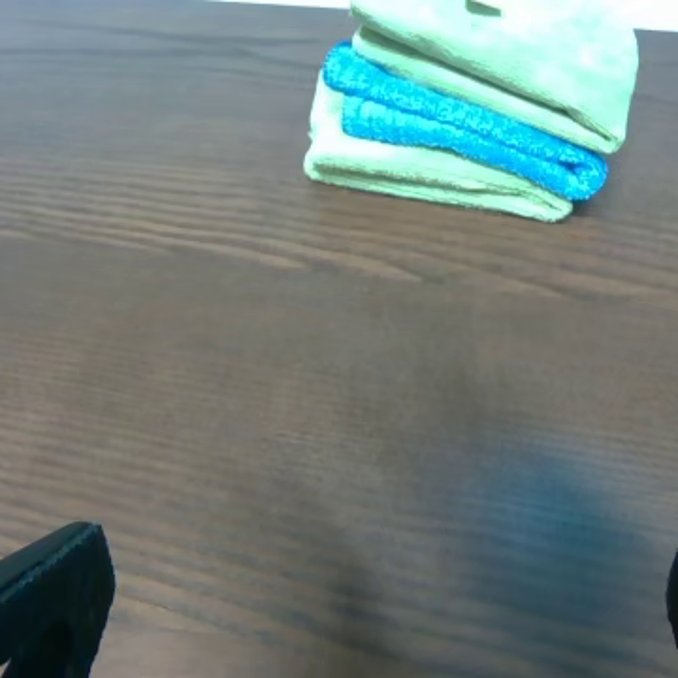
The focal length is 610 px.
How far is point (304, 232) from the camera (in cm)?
34.4
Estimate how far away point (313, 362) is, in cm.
28.2
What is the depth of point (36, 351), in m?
0.29
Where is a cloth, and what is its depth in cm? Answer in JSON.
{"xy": [400, 113], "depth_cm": 32.1}
